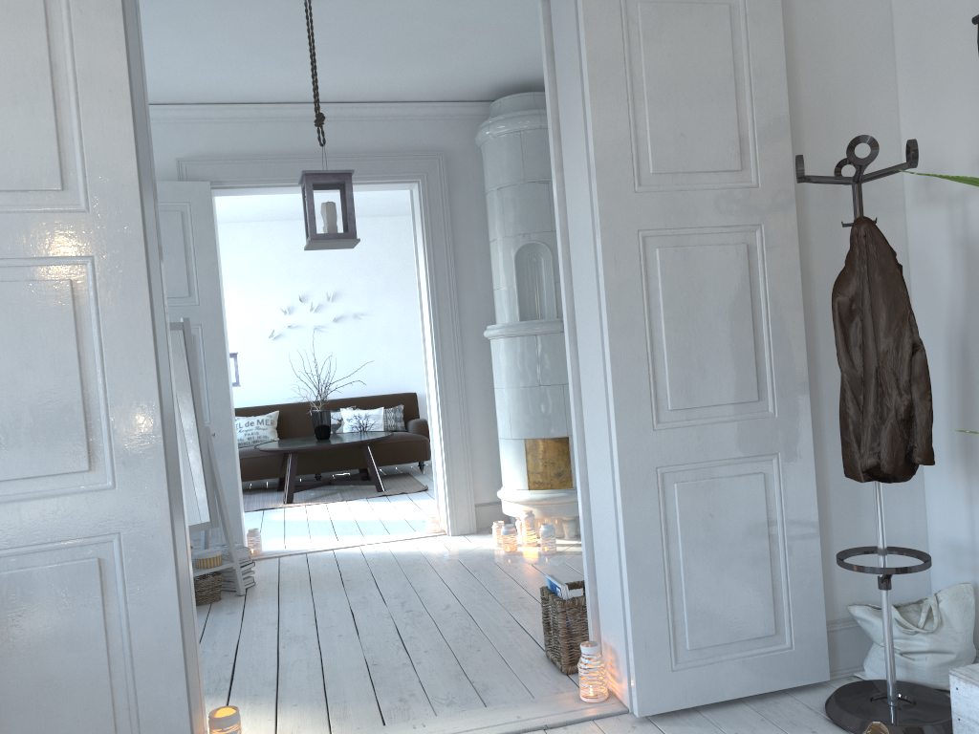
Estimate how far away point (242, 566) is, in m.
4.633
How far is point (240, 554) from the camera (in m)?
4.628
